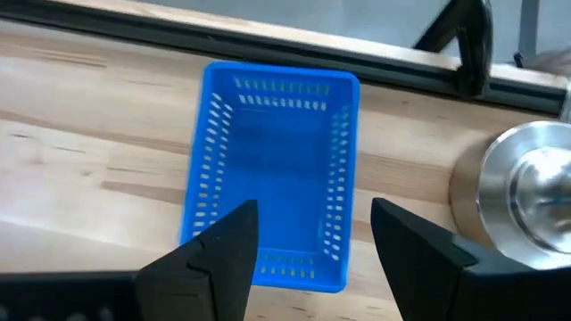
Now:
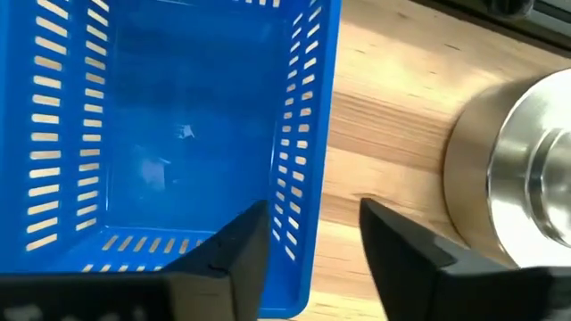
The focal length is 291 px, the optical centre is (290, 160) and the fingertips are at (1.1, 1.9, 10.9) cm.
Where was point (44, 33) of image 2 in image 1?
[208, 134]
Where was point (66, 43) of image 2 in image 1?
[215, 137]
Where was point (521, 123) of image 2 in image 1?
[495, 163]
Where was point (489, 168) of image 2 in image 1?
[477, 197]
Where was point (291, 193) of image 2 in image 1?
[335, 220]
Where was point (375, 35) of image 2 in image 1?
[388, 116]
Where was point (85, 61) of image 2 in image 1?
[220, 146]
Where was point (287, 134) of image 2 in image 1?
[331, 184]
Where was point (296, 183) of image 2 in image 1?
[338, 212]
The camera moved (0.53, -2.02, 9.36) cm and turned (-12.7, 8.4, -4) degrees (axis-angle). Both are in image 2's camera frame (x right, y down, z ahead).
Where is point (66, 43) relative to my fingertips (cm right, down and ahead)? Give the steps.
In image 1: (215, 137)
Lens distortion: small
With the camera's turn undone = (215, 137) rotated by (12.7, -8.4, 4) degrees = (167, 59)
Disparity in x = 167 - 66 = 101 px
Pixels from centre = 167 - 290 = -123 px
Depth = (focal length * move right - pixels from centre * move ahead) / disparity = (291 * 0.53 - (-123) * 9.36) / 101 = (154.23 - (-1151.28)) / 101 = 1305.51 / 101 = 12.9 cm
Right of the camera ~ -10.1 cm
Down from the camera ~ -5.3 cm
From the fingertips = (right, down, depth) - fingertips = (-10.1, -5.3, 12.9) - (1.1, 1.9, 10.9) = (-11.2, -7.2, 2.0) cm
Would the fingertips close on that exact spot? no
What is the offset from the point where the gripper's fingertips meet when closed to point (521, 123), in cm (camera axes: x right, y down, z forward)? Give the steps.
In image 1: (495, 163)
Lens distortion: small
With the camera's turn undone = (495, 163) rotated by (12.7, -8.4, 4) degrees = (441, 112)
Disparity in x = 441 - 521 = -80 px
Pixels from centre = 441 - 290 = 151 px
Depth = (focal length * move right - pixels from centre * move ahead) / disparity = (291 * 0.53 - 151 * 9.36) / (-80) = (154.23 - 1413.36) / (-80) = -1259.13 / (-80) = 15.7 cm
Right of the camera ~ 12.6 cm
Down from the camera ~ -2.0 cm
From the fingertips = (right, down, depth) - fingertips = (12.6, -2.0, 15.7) - (1.1, 1.9, 10.9) = (11.5, -3.9, 4.8) cm
Would the fingertips close on that exact spot? no
